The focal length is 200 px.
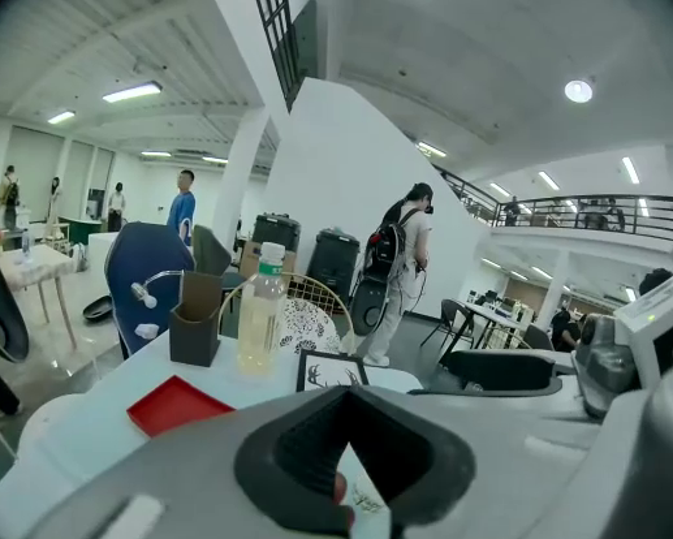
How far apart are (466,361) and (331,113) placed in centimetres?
368.0

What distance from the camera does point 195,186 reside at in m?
4.127

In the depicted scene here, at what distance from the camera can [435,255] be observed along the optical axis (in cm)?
324.6

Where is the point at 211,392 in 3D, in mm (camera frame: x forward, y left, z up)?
(257, 209, -197)

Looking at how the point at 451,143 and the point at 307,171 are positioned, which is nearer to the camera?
the point at 307,171

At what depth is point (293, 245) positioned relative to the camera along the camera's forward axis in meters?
2.522

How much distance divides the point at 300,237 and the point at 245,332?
8.619 ft

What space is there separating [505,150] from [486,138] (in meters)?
0.600

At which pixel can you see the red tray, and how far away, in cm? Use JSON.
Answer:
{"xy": [176, 405], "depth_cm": 20.2}

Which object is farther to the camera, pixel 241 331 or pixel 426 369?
pixel 426 369

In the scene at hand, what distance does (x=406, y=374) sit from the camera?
1.458 ft

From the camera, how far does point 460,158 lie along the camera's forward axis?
4657mm

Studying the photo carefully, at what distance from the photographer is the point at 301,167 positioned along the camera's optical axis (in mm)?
2859

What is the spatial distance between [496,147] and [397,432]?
6.612m

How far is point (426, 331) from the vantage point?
2828mm

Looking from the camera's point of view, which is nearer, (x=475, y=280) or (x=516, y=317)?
(x=516, y=317)

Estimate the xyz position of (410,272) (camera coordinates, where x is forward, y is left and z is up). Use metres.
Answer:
(1.405, -0.552, -0.019)

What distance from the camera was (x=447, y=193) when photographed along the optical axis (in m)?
3.098
